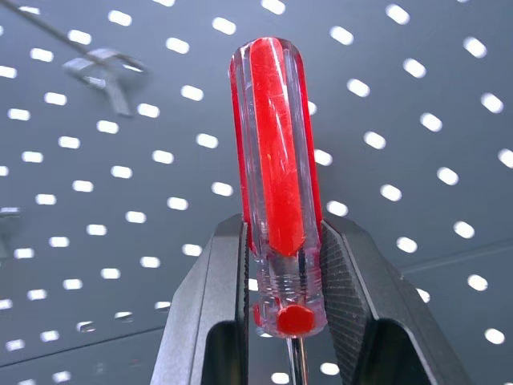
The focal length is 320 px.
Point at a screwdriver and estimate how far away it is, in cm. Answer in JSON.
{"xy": [282, 212], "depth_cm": 8.7}
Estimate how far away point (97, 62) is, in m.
0.16
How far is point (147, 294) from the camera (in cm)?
16.0
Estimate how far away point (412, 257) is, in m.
0.14
